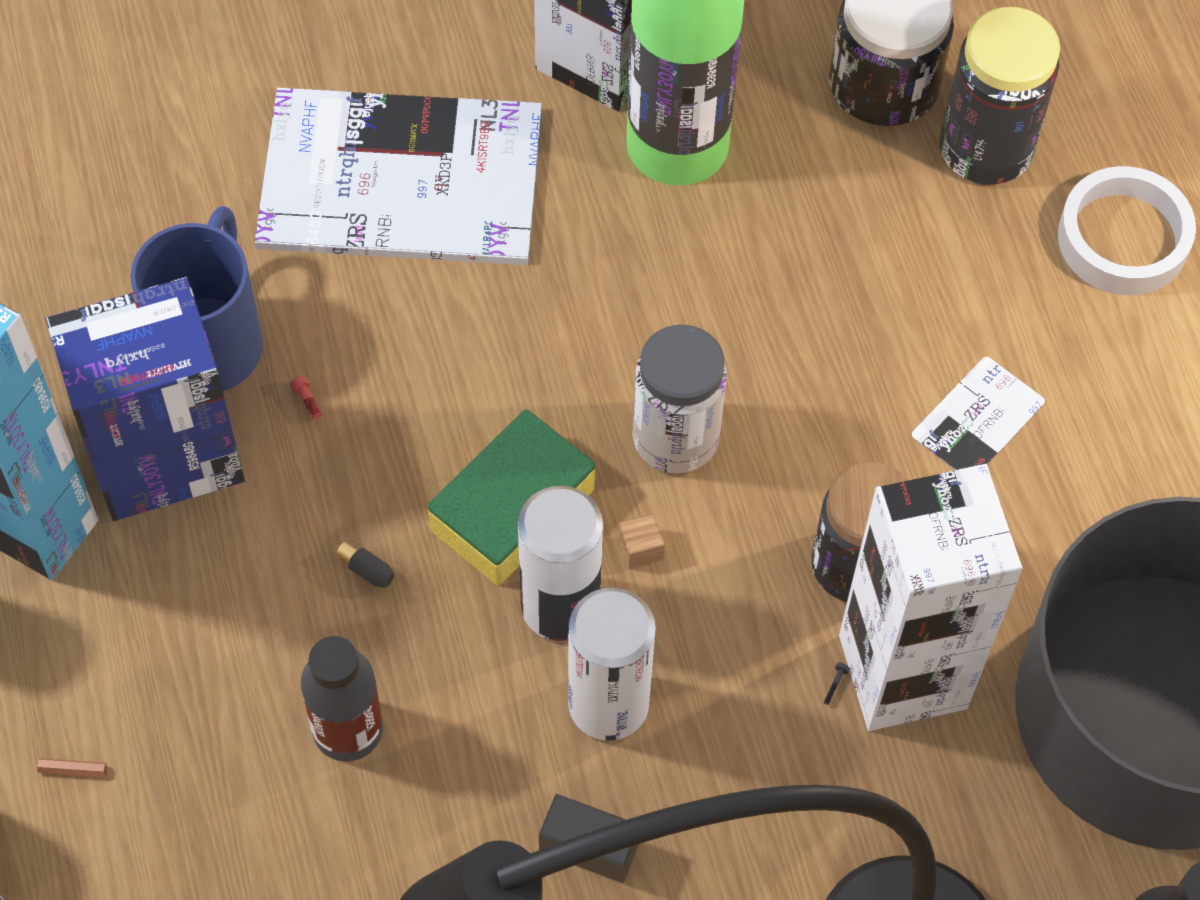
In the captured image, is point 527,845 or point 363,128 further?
point 363,128

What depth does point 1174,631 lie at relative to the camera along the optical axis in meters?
1.686

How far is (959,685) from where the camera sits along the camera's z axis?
5.306 feet

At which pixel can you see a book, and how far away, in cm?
(400, 176), 183.6 cm

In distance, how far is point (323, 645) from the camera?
5.083ft

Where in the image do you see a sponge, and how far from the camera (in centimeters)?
(502,491), 168.9 centimeters

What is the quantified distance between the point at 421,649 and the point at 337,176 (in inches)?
14.76

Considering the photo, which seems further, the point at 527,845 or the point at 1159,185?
the point at 1159,185

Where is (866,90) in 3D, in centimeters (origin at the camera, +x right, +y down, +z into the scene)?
(19.4, -26.2, 183.6)

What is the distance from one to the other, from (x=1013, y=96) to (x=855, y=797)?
661mm

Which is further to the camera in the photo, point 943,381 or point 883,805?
point 943,381

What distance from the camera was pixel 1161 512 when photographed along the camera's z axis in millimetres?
1619

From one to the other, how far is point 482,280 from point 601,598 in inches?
13.63

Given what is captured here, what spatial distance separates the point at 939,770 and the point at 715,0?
0.529 meters

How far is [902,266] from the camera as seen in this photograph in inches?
71.62

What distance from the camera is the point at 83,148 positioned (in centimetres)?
185.6

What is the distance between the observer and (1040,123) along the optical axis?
1.802 metres

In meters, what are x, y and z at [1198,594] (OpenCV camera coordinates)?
(0.404, 0.097, 1.699)

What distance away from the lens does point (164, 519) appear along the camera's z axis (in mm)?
1718
